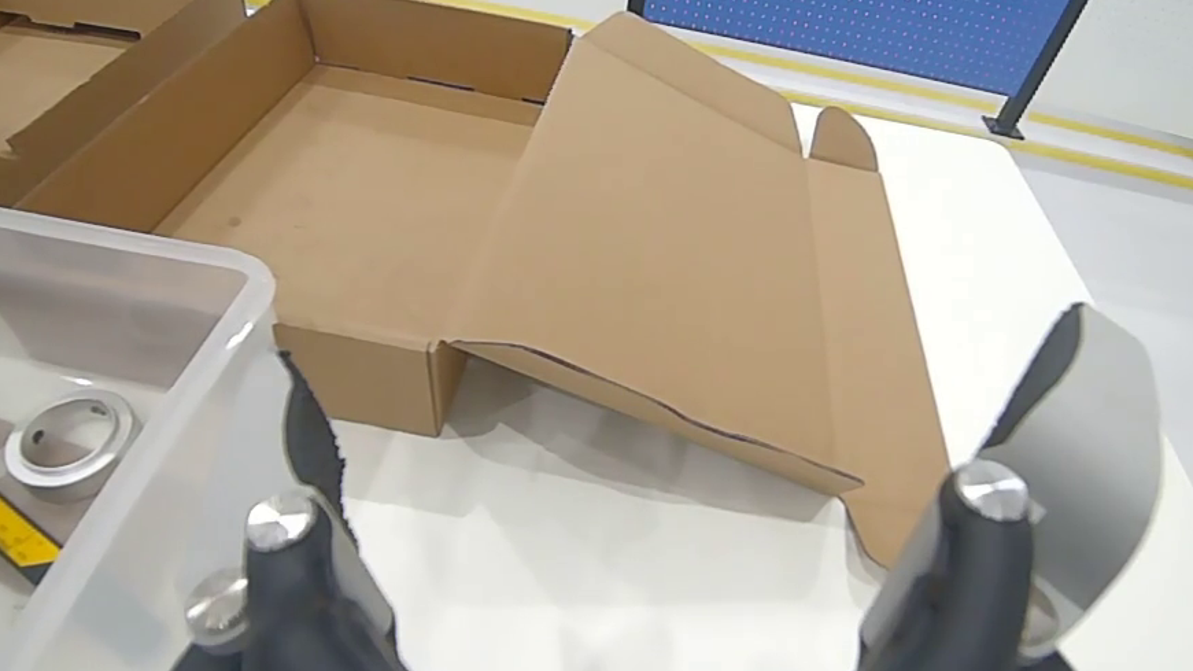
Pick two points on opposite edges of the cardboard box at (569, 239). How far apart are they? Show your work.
Real size ~ 48.0 cm
Edges: (118, 120), (917, 331)
Apparent size = sqrt((917 - 118)**2 + (331 - 120)**2) = 826 px
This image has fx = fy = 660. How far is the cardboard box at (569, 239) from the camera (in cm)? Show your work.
Distance = focal length * real size / apparent size = 660 * 48.0 / 826 = 38.4 cm
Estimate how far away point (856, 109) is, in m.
2.301
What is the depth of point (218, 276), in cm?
24.4
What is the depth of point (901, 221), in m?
0.502
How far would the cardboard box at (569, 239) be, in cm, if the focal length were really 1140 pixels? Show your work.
Distance = focal length * real size / apparent size = 1140 * 48.0 / 826 = 66.2 cm
